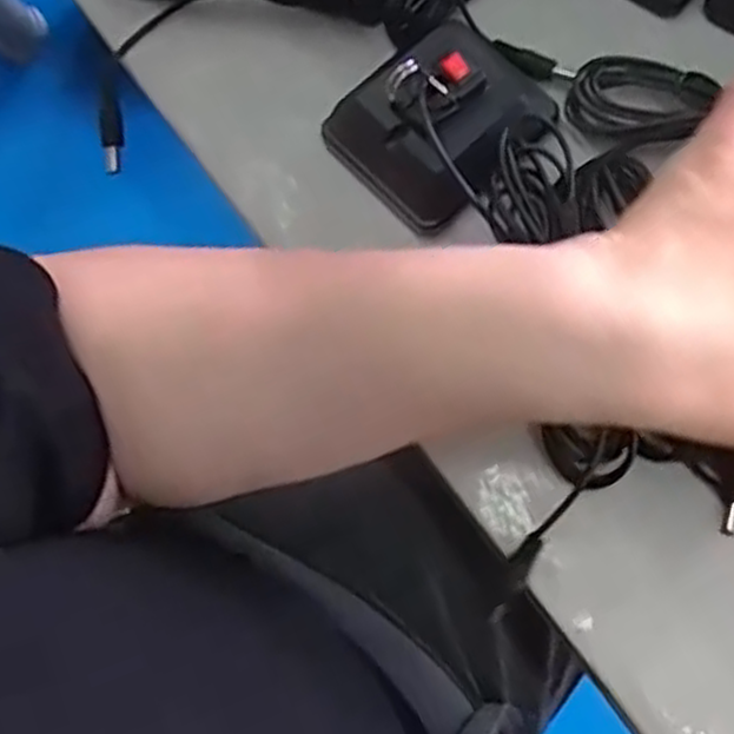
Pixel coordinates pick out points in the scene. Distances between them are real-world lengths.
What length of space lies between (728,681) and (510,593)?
0.300 feet

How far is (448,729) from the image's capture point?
392mm

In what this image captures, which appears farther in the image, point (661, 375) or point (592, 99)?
point (592, 99)

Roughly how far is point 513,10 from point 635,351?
21.0 cm

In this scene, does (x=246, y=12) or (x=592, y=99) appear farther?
(x=246, y=12)

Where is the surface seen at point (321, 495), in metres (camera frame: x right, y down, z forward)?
(-0.021, 0.062, 0.454)

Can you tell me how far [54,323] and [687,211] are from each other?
0.659 ft

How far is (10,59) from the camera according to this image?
1.295 m

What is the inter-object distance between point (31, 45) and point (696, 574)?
123.5 centimetres

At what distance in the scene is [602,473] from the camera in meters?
0.311

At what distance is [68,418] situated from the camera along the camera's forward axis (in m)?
0.276

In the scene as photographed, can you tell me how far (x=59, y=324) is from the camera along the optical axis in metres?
0.292

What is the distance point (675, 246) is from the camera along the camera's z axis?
249 mm

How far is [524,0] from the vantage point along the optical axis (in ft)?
1.239

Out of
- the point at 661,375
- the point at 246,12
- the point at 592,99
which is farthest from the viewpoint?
the point at 246,12

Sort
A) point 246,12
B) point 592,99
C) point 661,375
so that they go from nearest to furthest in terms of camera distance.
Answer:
point 661,375 < point 592,99 < point 246,12

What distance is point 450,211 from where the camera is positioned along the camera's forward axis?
1.135 feet

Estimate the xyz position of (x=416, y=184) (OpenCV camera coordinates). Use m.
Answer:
(0.020, -0.072, 0.342)

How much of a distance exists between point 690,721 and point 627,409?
148 mm

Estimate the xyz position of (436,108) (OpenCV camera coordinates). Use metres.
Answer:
(0.026, -0.098, 0.327)

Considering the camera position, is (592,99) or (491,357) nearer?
(491,357)

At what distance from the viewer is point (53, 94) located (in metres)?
1.259

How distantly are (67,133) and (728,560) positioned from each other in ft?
3.844
